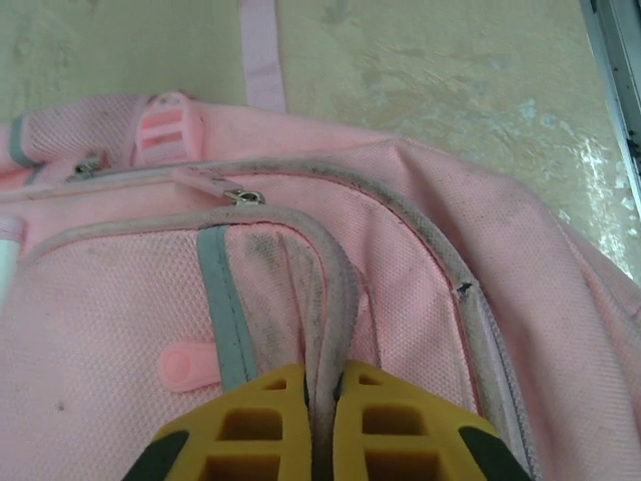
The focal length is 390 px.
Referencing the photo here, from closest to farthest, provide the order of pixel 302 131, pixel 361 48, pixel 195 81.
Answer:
pixel 302 131 → pixel 361 48 → pixel 195 81

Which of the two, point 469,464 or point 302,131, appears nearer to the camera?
point 469,464

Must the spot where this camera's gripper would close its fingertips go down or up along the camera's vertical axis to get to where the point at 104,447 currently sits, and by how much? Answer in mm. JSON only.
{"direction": "down", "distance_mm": 26}

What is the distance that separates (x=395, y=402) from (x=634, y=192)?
6.27 inches

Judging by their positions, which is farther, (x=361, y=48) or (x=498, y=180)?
(x=361, y=48)

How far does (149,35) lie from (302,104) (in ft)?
0.48

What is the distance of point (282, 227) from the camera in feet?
0.35

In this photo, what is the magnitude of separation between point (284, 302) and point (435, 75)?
16.1 cm

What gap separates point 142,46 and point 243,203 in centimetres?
23.0

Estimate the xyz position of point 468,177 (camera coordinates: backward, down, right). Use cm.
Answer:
(-12.1, -1.9, 4.7)

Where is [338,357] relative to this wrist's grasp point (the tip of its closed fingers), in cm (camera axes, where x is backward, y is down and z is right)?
(1.3, -0.9, 0.4)

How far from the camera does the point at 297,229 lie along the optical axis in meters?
0.10

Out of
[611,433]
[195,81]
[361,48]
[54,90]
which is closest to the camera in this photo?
[611,433]

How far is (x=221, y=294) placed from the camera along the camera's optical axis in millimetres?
110

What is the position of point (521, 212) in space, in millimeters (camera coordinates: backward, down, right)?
(-112, -7, 59)

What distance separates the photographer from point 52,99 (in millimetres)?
300

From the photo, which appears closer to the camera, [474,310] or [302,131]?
[474,310]

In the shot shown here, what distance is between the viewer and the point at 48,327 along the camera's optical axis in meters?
0.13

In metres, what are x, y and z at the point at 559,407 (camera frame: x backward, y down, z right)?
(-0.097, 0.043, 0.061)

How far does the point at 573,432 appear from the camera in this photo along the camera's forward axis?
95 millimetres

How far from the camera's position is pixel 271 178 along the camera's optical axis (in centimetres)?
13.3

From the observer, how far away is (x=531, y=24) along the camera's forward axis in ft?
0.64

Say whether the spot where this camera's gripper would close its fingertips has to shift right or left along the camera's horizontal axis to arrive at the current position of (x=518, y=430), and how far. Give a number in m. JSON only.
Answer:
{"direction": "right", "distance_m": 0.045}

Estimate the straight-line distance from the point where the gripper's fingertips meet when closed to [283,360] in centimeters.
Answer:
1.0

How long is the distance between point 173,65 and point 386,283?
0.24 meters

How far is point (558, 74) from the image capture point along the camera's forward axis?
0.18m

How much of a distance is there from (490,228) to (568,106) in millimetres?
112
